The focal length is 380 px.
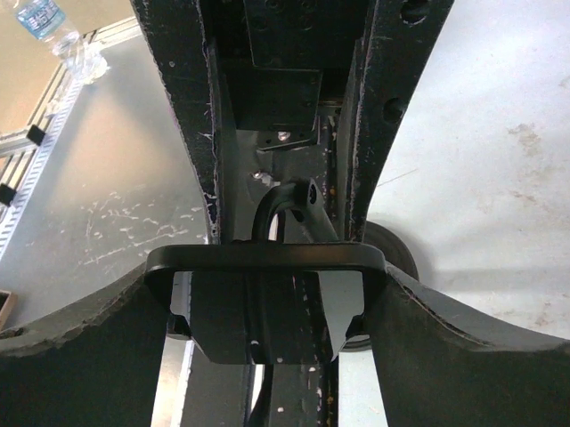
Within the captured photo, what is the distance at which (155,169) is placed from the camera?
0.49m

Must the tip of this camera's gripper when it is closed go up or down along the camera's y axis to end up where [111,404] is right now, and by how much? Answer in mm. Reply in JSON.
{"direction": "down", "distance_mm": 26}

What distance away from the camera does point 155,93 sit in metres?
0.58

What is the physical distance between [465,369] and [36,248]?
564 millimetres

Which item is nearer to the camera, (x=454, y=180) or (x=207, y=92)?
(x=207, y=92)

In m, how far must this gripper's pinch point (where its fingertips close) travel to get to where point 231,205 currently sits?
0.03

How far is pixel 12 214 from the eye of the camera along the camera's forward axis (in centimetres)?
56.2

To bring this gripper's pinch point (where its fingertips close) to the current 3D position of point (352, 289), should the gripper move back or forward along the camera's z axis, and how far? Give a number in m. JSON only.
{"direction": "back", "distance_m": 0.030}

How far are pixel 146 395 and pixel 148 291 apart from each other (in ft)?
0.10

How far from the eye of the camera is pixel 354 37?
0.433ft

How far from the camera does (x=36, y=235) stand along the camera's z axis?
1.689ft

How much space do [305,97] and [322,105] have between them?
0.045 ft

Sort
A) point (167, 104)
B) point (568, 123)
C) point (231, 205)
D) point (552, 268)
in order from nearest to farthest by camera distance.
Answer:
point (231, 205)
point (552, 268)
point (568, 123)
point (167, 104)

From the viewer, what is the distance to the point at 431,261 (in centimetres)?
31.3

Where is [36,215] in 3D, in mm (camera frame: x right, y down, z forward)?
(-359, 3, 537)

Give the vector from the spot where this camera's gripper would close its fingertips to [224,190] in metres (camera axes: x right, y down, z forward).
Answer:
(-0.017, -0.027, 0.001)

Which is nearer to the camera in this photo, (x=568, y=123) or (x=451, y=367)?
(x=451, y=367)

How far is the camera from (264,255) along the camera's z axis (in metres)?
0.10

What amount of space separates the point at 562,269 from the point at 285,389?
22.1 cm

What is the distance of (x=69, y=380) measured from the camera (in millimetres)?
69

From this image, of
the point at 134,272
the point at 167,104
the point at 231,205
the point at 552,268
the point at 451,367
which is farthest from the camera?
the point at 167,104

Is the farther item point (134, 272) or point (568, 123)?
point (568, 123)

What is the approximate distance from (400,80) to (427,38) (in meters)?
0.01

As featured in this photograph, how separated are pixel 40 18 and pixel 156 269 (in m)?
0.66

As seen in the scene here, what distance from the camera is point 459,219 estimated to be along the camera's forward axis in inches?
12.72

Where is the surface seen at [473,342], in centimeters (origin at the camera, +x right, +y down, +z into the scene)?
(3.3, 2.2, 6.7)

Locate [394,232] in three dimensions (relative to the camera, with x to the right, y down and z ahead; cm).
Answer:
(9.4, 1.7, 33.8)
